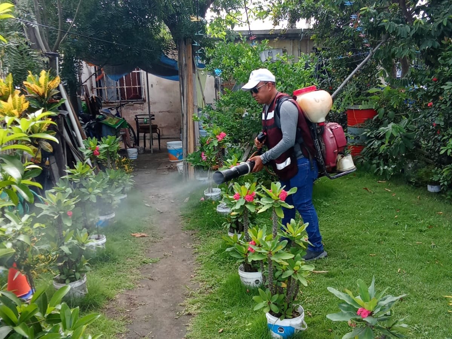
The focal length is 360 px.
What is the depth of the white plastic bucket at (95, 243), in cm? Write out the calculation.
Edge pixels: (87, 244), (105, 244)
Real size ≈ 19.4 cm
Size in the image = 105 - 87 = 18 px
Distance = focal length × real size / size in the image = 360 × 19.4 / 18 = 388.0 cm
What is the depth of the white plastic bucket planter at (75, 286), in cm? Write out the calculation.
Edge pixels: (53, 286), (87, 285)
Real size ≈ 27.5 cm
Size in the image = √((87 - 53)² + (286 - 285)²) = 34 px
Distance = focal length × real size / size in the image = 360 × 27.5 / 34 = 291.2 cm
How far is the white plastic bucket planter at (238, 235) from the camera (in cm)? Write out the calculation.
Edge pixels: (227, 233), (242, 235)
Real size ≈ 14.8 cm
Size in the image = √((242 - 227)² + (235 - 233)²) = 15 px
Distance = focal length × real size / size in the image = 360 × 14.8 / 15 = 355.2 cm
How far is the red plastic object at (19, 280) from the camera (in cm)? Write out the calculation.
Edge pixels: (17, 269), (17, 297)
Real size ≈ 19.6 cm
Size in the image = 297 - 269 = 28 px
Distance = focal length × real size / size in the image = 360 × 19.6 / 28 = 252.0 cm
